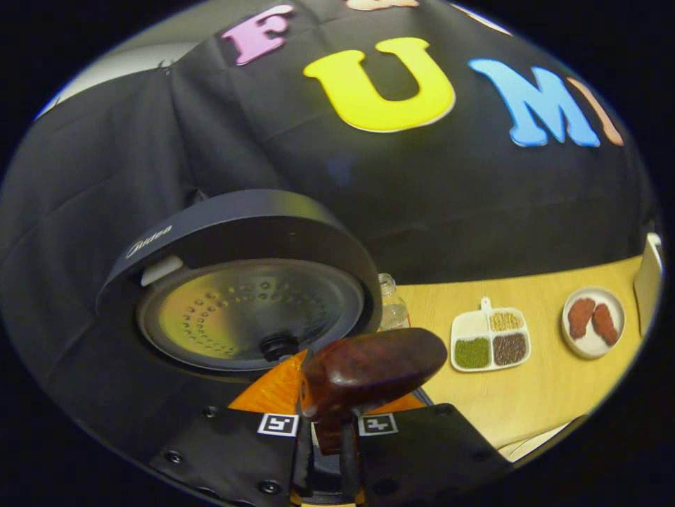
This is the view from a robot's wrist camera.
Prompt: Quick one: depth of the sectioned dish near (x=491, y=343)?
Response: About 12.5 inches

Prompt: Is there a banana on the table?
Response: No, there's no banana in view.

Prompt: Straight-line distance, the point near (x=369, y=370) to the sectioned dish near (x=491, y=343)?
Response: About 16.2 inches

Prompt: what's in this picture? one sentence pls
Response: A wrist or gripper camera view of a gripper holding a dark reddish-brown object near a raised Midea appliance lid, with a sectioned dish of grains and a white bowl on a wooden table and colourful letters on a black cloth behind.

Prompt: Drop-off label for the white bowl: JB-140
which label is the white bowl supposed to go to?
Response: The white bowl goes to JB-140.

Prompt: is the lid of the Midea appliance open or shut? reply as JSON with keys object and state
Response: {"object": "Midea appliance lid", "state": "open"}

